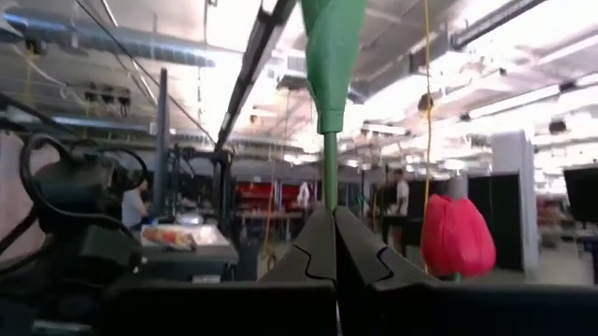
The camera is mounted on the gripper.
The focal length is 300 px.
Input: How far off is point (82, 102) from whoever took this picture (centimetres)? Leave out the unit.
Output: 493.4
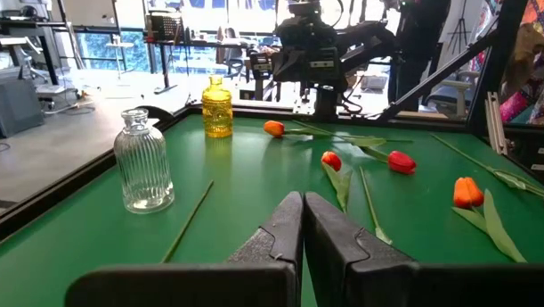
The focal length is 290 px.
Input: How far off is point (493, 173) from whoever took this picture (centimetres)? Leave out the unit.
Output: 50.2
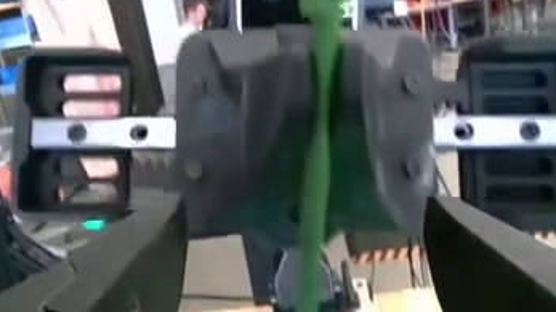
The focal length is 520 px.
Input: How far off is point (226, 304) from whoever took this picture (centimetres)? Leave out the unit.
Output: 84.5
